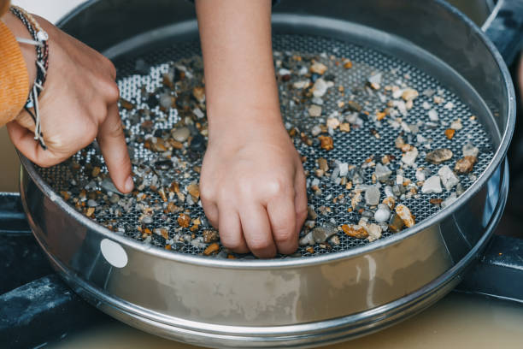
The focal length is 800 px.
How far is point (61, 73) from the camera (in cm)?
40.9
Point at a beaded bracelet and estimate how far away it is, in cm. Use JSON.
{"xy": [40, 66], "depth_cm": 39.8}
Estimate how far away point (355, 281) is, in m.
0.405
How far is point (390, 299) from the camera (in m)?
0.425
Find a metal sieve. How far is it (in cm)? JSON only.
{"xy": [291, 116], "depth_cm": 54.4}
